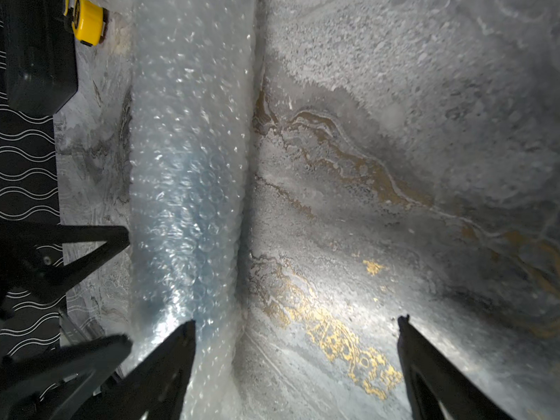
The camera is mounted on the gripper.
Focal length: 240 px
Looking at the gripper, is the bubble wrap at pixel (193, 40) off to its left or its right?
left
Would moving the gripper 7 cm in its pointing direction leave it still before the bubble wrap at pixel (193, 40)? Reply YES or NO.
YES
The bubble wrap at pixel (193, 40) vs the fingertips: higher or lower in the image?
higher
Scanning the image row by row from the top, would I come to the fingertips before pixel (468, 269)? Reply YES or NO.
NO
